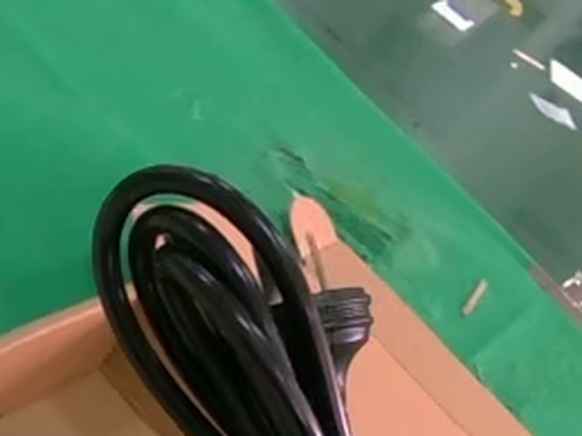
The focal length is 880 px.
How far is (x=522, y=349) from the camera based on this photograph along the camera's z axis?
605 mm

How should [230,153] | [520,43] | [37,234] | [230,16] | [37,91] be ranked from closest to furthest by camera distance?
1. [37,234]
2. [37,91]
3. [230,153]
4. [230,16]
5. [520,43]

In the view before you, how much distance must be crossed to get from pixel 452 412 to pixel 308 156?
22.1 cm

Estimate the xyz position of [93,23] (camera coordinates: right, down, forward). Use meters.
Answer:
(-0.138, -0.136, 0.624)

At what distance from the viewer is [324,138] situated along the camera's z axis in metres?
0.671

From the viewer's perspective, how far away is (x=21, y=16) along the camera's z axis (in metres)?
0.585

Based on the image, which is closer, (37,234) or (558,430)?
(37,234)

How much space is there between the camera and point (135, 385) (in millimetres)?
396

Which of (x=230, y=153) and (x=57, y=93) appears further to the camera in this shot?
(x=230, y=153)

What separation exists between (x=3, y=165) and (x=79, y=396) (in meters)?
0.151

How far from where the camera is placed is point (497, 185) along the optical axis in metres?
2.808

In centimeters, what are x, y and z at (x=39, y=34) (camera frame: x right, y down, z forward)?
(-16.4, -11.9, 58.0)

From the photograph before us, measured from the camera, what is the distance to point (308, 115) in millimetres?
685

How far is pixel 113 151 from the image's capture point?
53.1cm

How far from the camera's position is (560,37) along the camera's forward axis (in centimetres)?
427.4

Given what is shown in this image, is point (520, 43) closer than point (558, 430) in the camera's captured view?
No

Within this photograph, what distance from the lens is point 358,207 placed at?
24.61 inches

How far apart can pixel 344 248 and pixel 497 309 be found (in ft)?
0.436

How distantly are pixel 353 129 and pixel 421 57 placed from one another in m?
2.544

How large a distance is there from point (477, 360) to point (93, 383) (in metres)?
0.272

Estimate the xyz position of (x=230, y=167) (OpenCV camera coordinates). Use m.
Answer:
(-0.040, -0.033, 0.580)

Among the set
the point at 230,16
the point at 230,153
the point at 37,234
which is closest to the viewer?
the point at 37,234

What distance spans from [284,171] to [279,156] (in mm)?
16
